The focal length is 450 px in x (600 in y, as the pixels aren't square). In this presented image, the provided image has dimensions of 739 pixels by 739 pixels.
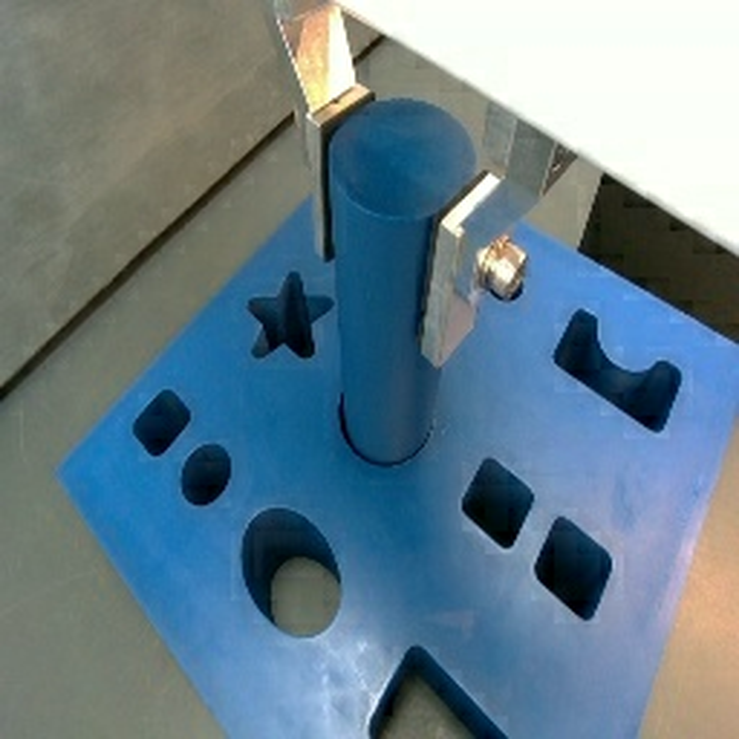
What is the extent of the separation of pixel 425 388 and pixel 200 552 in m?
0.105

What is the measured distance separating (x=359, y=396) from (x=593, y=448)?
10.3 centimetres

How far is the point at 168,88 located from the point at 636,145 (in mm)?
365

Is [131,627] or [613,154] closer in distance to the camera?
[613,154]

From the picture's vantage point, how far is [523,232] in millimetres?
249

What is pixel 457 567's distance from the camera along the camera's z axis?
17.4 cm

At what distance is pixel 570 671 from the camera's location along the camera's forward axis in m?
0.156

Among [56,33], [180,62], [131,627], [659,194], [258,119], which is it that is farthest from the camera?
[258,119]

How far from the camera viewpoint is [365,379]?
0.525 feet

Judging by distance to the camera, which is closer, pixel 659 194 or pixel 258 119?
pixel 659 194

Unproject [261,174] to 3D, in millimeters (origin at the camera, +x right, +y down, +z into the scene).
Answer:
(-83, -124, 375)

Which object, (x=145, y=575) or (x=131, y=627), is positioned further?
(x=131, y=627)

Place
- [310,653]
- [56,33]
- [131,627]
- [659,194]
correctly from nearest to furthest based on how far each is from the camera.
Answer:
[659,194]
[310,653]
[131,627]
[56,33]

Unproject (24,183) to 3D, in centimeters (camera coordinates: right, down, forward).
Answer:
(-22.3, -9.4, 29.6)

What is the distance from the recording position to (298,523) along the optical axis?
0.646 ft

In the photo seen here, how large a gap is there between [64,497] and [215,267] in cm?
14.8

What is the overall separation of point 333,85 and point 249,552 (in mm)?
141

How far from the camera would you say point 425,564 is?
0.176 meters

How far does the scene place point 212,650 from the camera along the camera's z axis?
16.8 centimetres

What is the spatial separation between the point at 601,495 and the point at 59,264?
1.126ft

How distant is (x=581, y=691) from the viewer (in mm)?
153

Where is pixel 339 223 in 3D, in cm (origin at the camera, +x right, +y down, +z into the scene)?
(-0.6, -3.2, 12.8)

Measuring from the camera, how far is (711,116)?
61mm
